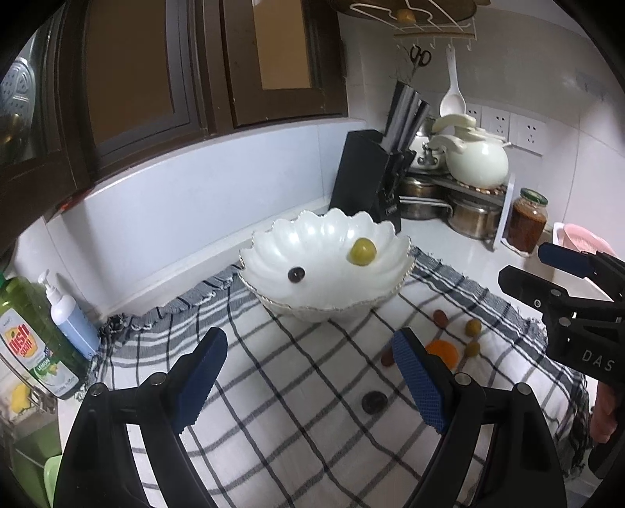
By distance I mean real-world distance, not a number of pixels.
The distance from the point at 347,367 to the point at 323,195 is 44.2 cm.
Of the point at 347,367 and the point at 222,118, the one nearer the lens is the point at 347,367.
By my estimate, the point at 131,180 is 29.4 cm from the camera.
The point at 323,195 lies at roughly 59.6 cm from the camera.
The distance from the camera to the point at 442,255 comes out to 44.8 cm.
